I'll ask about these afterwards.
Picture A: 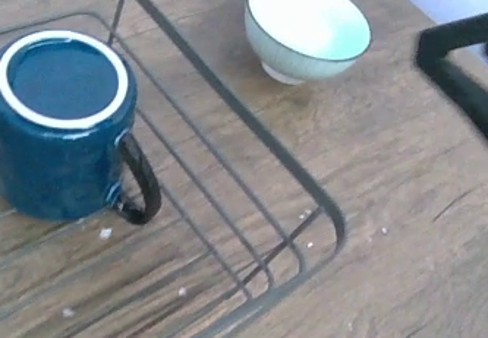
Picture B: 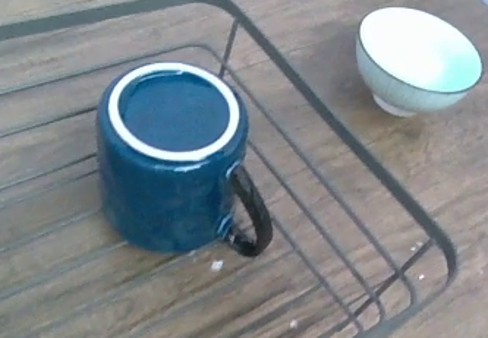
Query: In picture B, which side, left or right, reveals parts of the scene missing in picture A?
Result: Left
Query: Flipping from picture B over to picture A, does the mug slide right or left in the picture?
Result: Left
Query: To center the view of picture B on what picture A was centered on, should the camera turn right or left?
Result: Right
